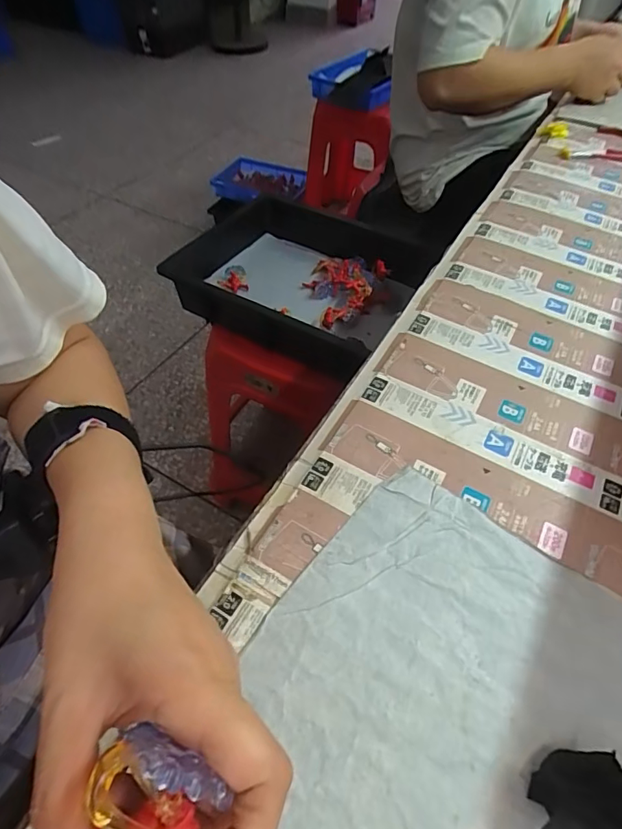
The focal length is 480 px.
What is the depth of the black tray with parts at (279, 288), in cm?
84.3
